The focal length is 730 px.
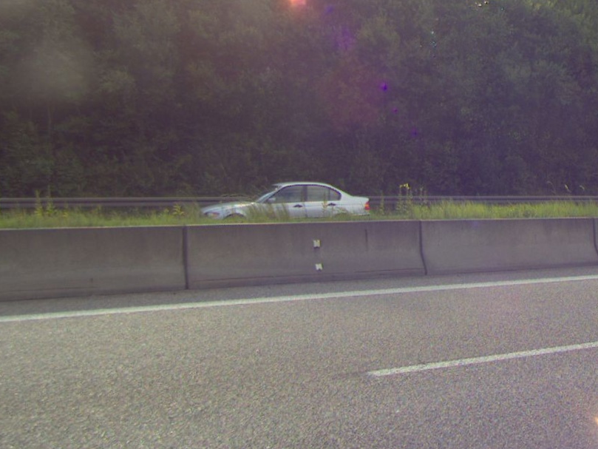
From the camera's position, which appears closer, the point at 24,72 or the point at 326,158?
the point at 24,72

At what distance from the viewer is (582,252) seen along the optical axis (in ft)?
39.7

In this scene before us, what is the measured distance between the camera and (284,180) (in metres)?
32.2

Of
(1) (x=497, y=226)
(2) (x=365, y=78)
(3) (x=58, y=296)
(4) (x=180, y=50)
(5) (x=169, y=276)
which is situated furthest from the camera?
(2) (x=365, y=78)

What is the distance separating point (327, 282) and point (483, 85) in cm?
2834

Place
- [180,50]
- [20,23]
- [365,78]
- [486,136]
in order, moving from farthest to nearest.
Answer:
[365,78] > [486,136] > [180,50] > [20,23]

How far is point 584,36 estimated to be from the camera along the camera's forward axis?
4055 cm

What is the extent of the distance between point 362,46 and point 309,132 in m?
4.77

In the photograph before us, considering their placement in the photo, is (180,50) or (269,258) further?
(180,50)

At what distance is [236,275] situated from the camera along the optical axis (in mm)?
10210

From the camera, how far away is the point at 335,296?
8918mm

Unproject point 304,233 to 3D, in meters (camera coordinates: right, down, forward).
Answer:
(0.09, 0.12, 10.73)

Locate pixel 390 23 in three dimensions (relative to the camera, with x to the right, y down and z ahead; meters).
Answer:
(4.23, -9.04, 33.59)

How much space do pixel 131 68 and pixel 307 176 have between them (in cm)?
863

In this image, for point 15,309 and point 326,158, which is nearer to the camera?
point 15,309

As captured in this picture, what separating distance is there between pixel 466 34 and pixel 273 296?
29.7 m

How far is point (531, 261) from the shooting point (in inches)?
462

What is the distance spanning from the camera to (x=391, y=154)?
35.8 metres

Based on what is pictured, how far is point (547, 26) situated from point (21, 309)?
36441 mm

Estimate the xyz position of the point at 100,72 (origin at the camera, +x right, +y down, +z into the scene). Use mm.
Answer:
(-6984, -5281, 27938)

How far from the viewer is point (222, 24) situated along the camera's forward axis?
31.6 m

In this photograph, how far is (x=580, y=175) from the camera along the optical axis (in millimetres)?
38031

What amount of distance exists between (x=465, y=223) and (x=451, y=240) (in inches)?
15.0
